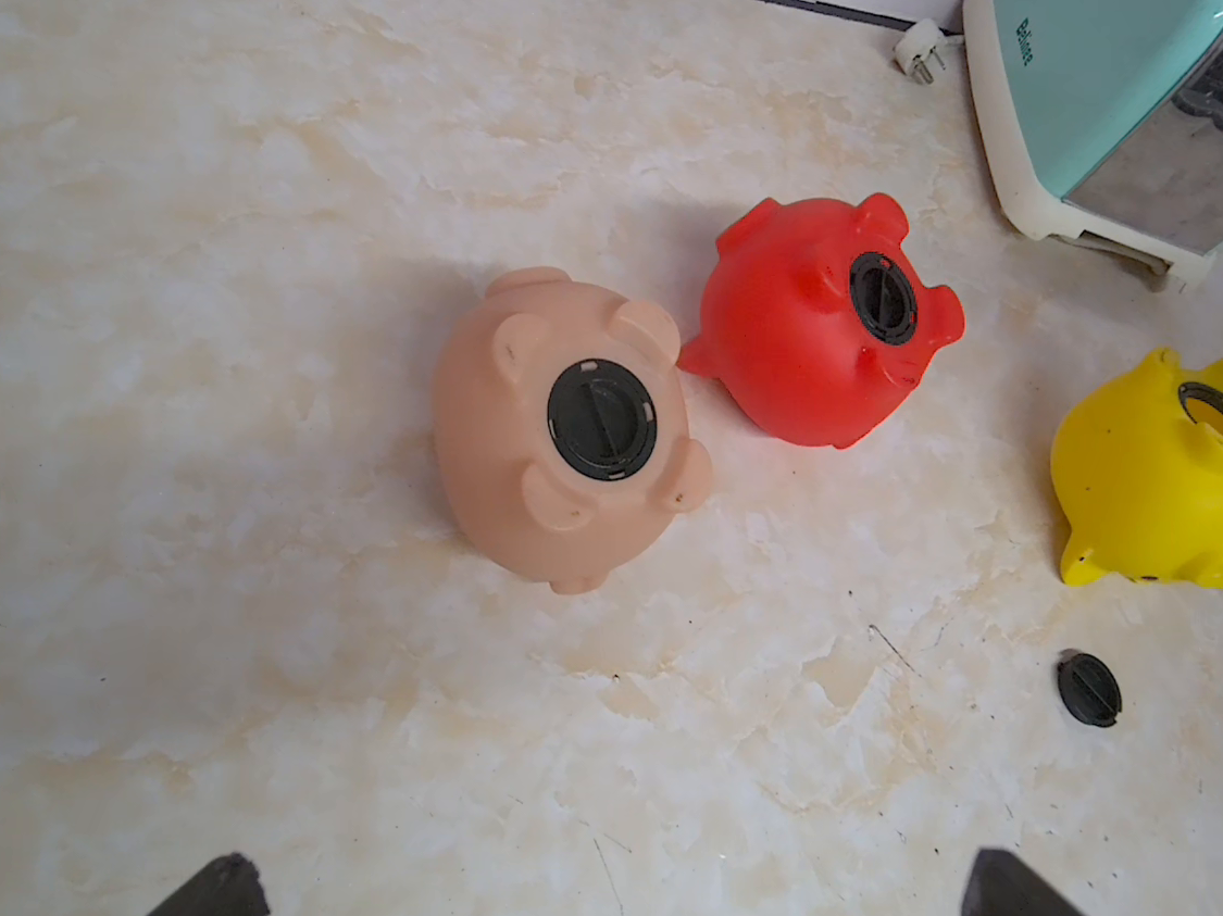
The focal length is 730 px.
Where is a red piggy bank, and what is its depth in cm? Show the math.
Position in the image: (825, 329)
Edge pixels: (726, 230), (910, 392)
Apparent size = sqrt((910 - 726)**2 + (392 - 230)**2) = 245 px
True size ~ 11.5 cm
Depth = focal length * true size / apparent size = 730 * 11.5 / 245 = 34.3 cm
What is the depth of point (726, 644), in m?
0.35
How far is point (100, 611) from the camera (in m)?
0.28
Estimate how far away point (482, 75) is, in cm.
44.7
